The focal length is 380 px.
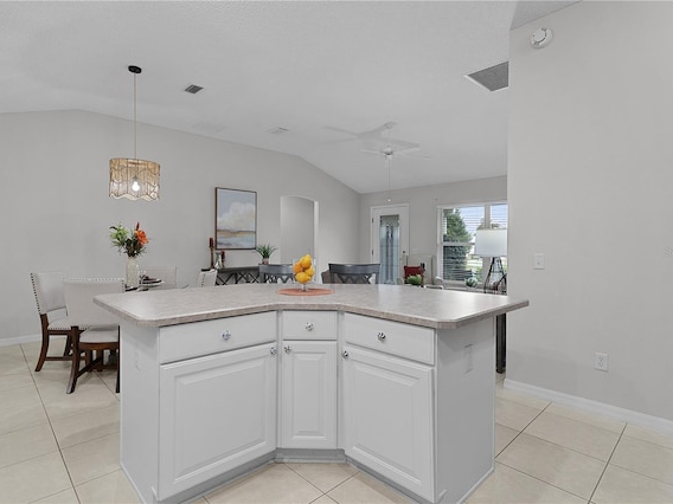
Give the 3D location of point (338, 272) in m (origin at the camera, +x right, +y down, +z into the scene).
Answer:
(0.01, 0.20, 3.61)

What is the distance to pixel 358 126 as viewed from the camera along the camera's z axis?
208 inches

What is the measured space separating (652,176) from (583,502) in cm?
198

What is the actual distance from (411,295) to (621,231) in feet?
5.13

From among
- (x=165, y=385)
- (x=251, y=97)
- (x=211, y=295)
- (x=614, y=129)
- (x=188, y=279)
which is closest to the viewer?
(x=165, y=385)

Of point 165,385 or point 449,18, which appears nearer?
point 165,385

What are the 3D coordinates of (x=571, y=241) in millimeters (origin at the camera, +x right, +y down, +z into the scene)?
(1706, -73, 2818)

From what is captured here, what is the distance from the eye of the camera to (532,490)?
182 cm

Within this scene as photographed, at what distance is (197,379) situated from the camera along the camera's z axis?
1.63 m

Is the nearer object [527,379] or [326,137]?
[527,379]

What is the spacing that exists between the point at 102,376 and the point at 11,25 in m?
2.79

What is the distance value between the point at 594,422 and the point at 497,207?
461 centimetres

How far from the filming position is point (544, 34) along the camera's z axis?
9.49ft

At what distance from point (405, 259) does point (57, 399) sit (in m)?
5.71

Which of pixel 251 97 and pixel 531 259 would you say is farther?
pixel 251 97

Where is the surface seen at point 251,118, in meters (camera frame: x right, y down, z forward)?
(-1.13, -1.78, 5.06)

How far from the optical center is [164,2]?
8.59ft

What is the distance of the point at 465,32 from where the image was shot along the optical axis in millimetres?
3088

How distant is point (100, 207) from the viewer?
15.5ft

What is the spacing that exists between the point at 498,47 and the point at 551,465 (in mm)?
3157

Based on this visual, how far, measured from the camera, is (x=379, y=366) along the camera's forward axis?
1.73 m

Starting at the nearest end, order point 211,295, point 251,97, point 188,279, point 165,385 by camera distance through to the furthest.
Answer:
point 165,385 < point 211,295 < point 251,97 < point 188,279

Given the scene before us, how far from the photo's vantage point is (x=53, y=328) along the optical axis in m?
3.24
